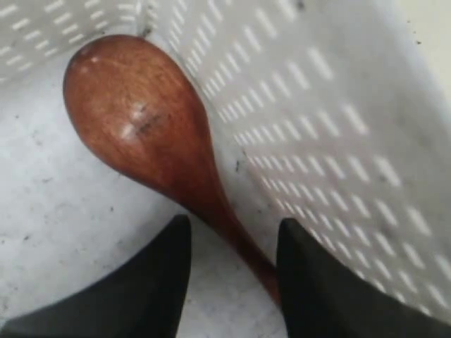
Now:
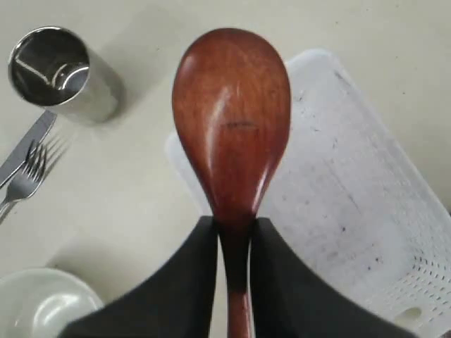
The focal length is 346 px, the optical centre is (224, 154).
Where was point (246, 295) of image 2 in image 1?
moved
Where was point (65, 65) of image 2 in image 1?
out of view
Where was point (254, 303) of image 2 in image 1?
on the gripper
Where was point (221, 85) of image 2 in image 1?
moved
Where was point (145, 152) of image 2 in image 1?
out of view
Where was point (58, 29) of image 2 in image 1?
out of view
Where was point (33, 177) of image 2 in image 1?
out of view
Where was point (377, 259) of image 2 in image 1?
out of view
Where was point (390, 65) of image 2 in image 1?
out of view
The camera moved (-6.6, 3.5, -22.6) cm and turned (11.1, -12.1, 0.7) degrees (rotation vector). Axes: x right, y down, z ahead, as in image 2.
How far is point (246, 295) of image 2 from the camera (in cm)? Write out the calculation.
Same point in image 1: it moved, so can't triangulate
Depth by eye: about 11.9 cm
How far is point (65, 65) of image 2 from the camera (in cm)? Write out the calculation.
Same point in image 1: out of view, so can't triangulate
Depth by eye: about 35.3 cm
